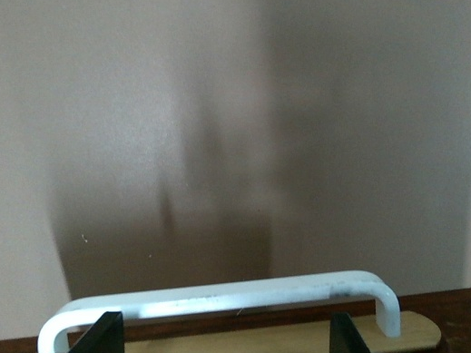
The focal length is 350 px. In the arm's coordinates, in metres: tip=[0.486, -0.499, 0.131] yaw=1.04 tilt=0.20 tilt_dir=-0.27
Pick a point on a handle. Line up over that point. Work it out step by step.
Handle: pixel (220, 298)
Where the gripper would land: (227, 314)
Gap right in the image ≈ -0.003 m
Gap up in the image ≈ 0.009 m
Image right, in the arm's axes = (cos(yaw), sin(yaw)) = (cos(1.04), sin(1.04)) = (0.506, 0.862)
Image up, in the arm's axes = (-sin(yaw), cos(yaw)) = (-0.862, 0.506)
Move = gap right · image right + gap up · image up = -0.003 · (0.506, 0.862) + 0.009 · (-0.862, 0.506) = (-0.009, 0.002) m
New position = tip + move = (0.486, -0.499) + (-0.009, 0.002) = (0.477, -0.497) m
Length of the move = √((-0.009)² + 0.002²) = 0.009 m
Lined up before the move (within 0.02 m)? 0.009 < 0.02, so yes
